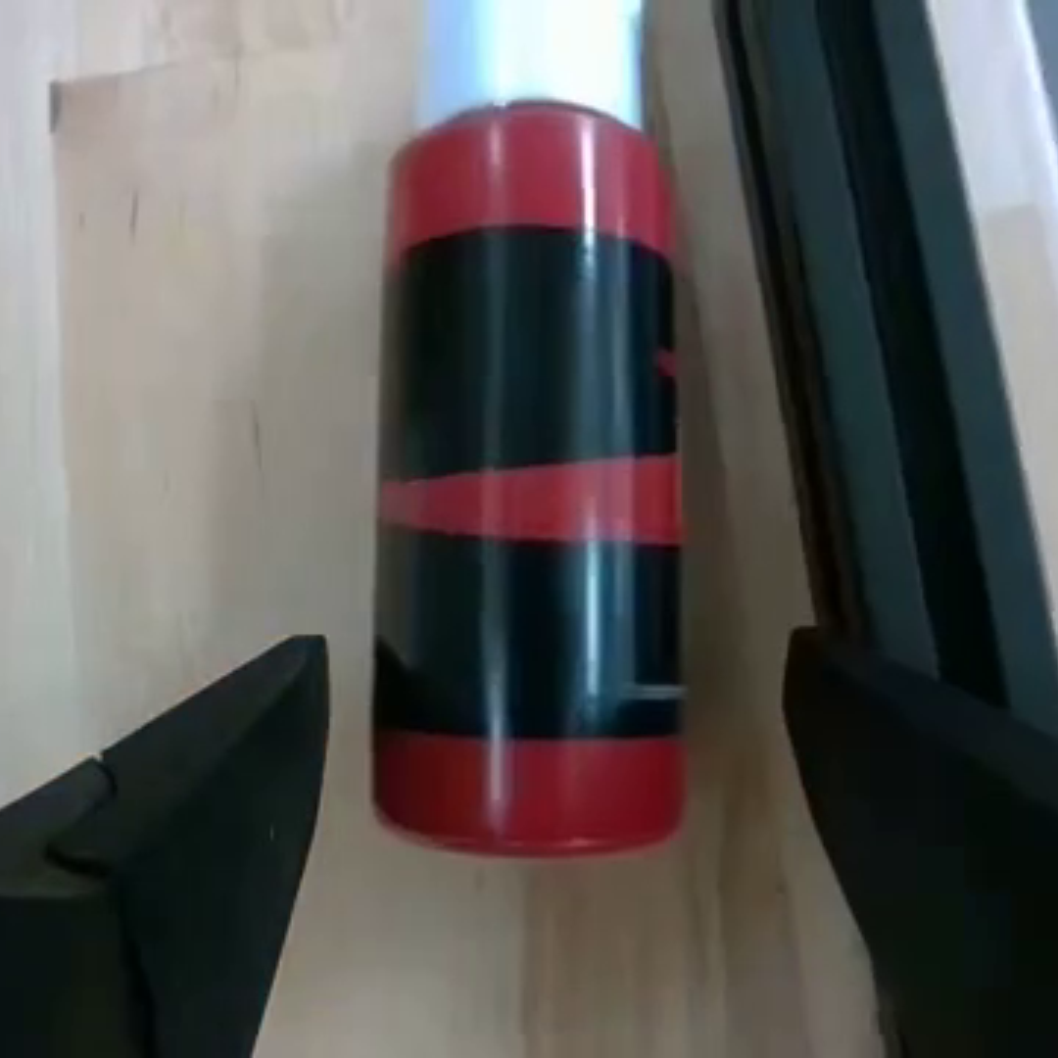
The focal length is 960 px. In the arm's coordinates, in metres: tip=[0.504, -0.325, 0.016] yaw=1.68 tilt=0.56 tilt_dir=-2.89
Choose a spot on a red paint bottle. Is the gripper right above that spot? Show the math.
Red paint bottle: pixel (530, 504)
Spot straight below the gripper: (579, 691)
Gap right in the picture ≈ -0.004 m
Gap up in the picture ≈ 0.018 m
Picture right, in the arm's axes = (cos(yaw), sin(yaw)) = (cos(1.68), sin(1.68)) = (-0.109, 0.994)
Picture up, in the arm's axes = (-sin(yaw), cos(yaw)) = (-0.994, -0.109)
Move = gap right · picture right + gap up · picture up = -0.004 · (-0.109, 0.994) + 0.018 · (-0.994, -0.109) = (-0.017, -0.006) m
Target = tip + move = (0.504, -0.325) + (-0.017, -0.006) = (0.487, -0.331) m
Length of the move = √((-0.017)² + (-0.006)²) = 0.018 m
Lined up (within 0.02 m)? 0.018 < 0.02, so yes
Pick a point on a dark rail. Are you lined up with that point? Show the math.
Dark rail: pixel (880, 351)
Spot straight below the gripper: (579, 691)
Gap right in the picture ≈ 0.034 m
Gap up in the picture ≈ 0.036 m
Picture right, in the arm's axes = (cos(yaw), sin(yaw)) = (cos(1.68), sin(1.68)) = (-0.109, 0.994)
Picture up, in the arm's axes = (-sin(yaw), cos(yaw)) = (-0.994, -0.109)
Move = gap right · picture right + gap up · picture up = 0.034 · (-0.109, 0.994) + 0.036 · (-0.994, -0.109) = (-0.039, 0.030) m
Target = tip + move = (0.504, -0.325) + (-0.039, 0.030) = (0.465, -0.295) m
Length of the move = √((-0.039)² + 0.030²) = 0.049 m
Lined up (within 0.02 m)? 0.049 ≥ 0.02, so no
